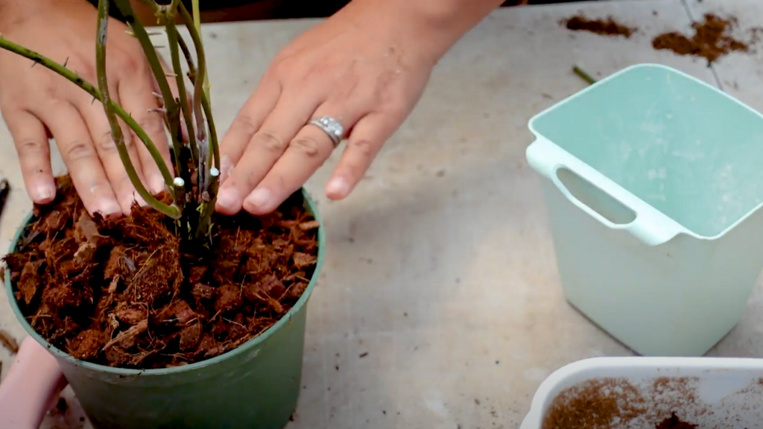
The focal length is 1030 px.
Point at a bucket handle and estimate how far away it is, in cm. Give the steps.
Location: (639, 209)
Endpoints: (528, 147), (671, 238)
Size in the image = sqrt((671 - 528)^2 + (238 - 147)^2) = 169 px
Physical size: about 10.0 cm
Distance = focal length * physical size / size in the image = 1030 * 10.0 / 169 = 60.9 cm
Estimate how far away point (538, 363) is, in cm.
65.9
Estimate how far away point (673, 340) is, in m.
0.644
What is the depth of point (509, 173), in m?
0.768
